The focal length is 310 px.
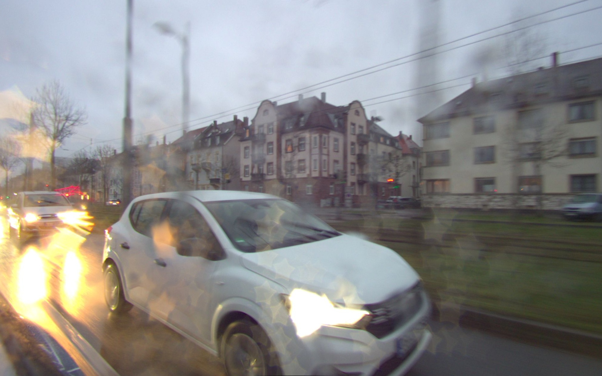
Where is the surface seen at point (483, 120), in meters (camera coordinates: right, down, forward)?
(19.57, -6.74, 32.64)

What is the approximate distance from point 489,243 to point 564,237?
12.5 ft

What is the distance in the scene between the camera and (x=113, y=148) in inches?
1905

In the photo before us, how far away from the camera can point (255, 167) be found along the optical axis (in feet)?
183

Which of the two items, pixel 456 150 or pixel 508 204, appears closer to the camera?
pixel 508 204

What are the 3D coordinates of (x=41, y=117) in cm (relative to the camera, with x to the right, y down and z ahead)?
(-1898, -502, 2329)

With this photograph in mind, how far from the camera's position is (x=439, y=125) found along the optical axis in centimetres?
3565

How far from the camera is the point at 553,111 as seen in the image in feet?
94.6

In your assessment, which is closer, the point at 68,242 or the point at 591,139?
the point at 68,242

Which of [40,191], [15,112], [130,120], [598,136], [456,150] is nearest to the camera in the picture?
[40,191]

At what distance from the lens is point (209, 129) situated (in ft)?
253

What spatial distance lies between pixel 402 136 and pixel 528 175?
5091cm

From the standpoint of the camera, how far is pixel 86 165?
191 ft

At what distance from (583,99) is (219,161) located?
180 feet

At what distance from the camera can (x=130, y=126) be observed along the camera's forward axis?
12.7m

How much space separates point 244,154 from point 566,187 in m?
46.2

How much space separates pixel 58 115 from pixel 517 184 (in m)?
28.8

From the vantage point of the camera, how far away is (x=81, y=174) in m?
56.4

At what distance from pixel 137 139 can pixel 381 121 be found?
32.0m

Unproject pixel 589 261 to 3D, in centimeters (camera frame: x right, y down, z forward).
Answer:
(571, 142, 609)

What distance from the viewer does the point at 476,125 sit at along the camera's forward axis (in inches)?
1309

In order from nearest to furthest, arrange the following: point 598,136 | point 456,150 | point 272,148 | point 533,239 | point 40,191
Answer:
point 533,239 < point 40,191 < point 598,136 < point 456,150 < point 272,148

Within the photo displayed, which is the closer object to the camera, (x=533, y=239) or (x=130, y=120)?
(x=533, y=239)
